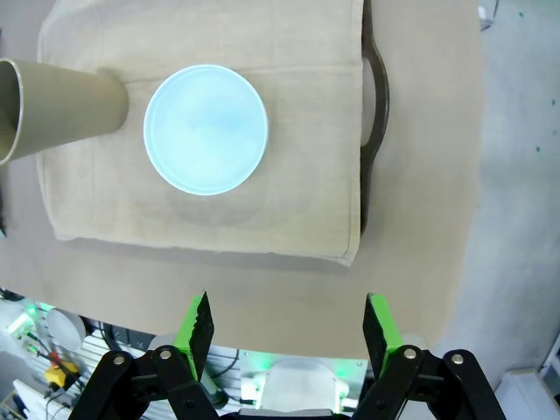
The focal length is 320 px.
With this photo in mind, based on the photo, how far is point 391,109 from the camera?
28.5 centimetres

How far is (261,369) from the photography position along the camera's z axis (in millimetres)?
570

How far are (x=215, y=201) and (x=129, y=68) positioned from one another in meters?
0.181

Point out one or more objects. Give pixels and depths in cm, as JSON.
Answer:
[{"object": "blue bowl", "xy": [206, 129], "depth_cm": 26.0}]

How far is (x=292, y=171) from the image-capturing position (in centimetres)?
30.6

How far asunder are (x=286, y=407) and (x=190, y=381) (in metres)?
0.460

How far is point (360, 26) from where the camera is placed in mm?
249

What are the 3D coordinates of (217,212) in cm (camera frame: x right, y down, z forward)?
(-6.7, -0.5, 32.7)

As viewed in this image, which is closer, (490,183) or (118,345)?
(118,345)

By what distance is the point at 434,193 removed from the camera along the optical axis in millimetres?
302

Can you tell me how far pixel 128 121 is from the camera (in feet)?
1.042

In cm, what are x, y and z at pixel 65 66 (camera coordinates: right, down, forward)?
(-27.0, -18.9, 30.0)

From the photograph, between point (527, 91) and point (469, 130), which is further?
point (527, 91)

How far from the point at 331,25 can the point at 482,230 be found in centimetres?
121.6

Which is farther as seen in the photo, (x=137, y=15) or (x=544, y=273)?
(x=544, y=273)

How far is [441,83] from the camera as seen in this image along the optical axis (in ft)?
0.881

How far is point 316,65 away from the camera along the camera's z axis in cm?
27.5

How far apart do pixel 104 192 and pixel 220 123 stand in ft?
0.632
